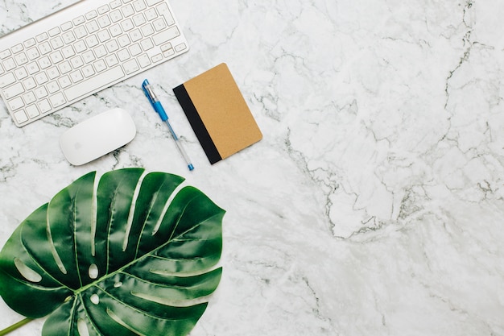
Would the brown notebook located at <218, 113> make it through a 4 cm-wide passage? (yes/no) No
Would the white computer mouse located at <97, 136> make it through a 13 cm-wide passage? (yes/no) Yes
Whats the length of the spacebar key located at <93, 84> 9.1 cm
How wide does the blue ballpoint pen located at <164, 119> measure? 0.9 cm
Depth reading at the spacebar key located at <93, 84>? 105.8 cm
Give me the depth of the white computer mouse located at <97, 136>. 104.0 cm
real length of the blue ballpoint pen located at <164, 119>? 15.1 cm
